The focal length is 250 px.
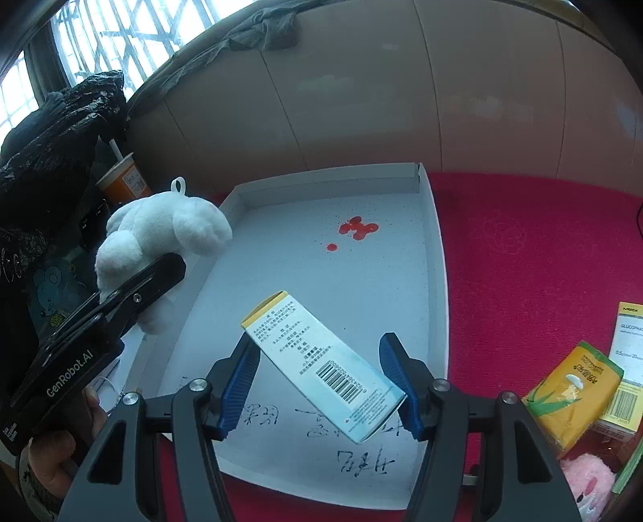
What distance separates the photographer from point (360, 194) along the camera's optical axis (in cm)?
29.1

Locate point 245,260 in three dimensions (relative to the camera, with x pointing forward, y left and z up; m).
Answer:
(0.281, 0.084, 0.014)

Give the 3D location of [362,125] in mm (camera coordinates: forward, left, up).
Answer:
(276, -58, 190)

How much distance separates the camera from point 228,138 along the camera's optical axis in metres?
0.332

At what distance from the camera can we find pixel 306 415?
0.155 m

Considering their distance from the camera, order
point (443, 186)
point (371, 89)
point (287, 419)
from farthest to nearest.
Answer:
point (443, 186) → point (371, 89) → point (287, 419)

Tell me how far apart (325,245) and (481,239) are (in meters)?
0.161

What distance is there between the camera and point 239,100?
0.278 m

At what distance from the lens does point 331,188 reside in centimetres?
29.6

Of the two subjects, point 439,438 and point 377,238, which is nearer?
point 439,438

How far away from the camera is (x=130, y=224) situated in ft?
0.384

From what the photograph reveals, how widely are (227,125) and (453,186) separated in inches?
13.17

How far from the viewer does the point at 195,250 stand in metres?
0.114

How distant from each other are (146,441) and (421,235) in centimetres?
25.3

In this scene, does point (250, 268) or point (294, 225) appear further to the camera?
point (294, 225)

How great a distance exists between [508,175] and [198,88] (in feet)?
1.535

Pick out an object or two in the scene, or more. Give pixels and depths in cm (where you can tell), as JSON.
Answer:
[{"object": "pink plush", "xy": [587, 482]}, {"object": "red cloth", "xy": [523, 249], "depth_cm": 17.9}]

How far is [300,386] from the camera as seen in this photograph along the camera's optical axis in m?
0.077
